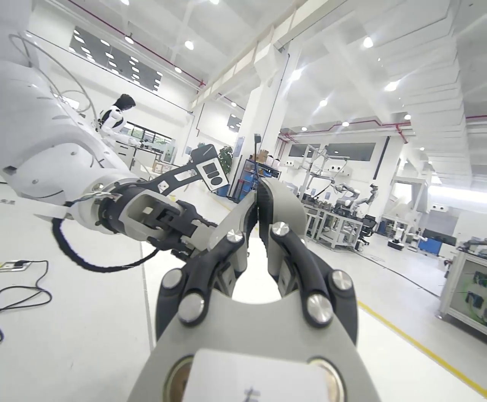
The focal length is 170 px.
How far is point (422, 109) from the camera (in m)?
4.366
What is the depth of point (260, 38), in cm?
476.7
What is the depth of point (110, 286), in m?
0.343
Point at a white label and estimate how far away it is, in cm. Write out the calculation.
Pixel: (218, 376)
Opposite edges: (189, 375), (324, 375)
Apparent size = 324 - 189 = 135 px
Physical size ≈ 3.5 cm
Depth = focal length * physical size / apparent size = 170 * 3.5 / 135 = 4.4 cm
